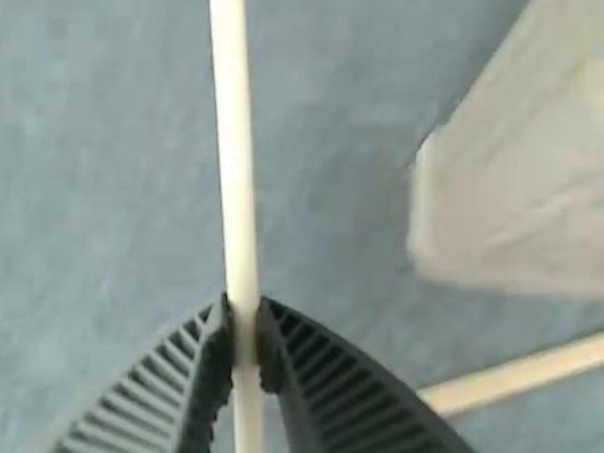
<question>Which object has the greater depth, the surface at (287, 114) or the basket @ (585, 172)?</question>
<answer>The surface at (287, 114).</answer>
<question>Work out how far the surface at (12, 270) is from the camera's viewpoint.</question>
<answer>27.5 centimetres.</answer>
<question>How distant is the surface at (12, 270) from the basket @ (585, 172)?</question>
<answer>23.6 centimetres.</answer>
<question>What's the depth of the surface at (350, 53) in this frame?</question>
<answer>31.5 centimetres.</answer>
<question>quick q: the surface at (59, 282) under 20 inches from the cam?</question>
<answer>Yep.</answer>
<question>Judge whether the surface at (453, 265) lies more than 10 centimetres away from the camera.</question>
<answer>Yep.</answer>
